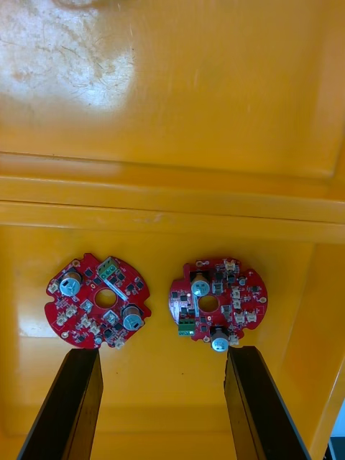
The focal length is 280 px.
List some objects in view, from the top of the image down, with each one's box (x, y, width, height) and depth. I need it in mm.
- red circuit board: [45, 253, 106, 96], 252 mm
- red circuit board: [169, 257, 98, 88], 257 mm

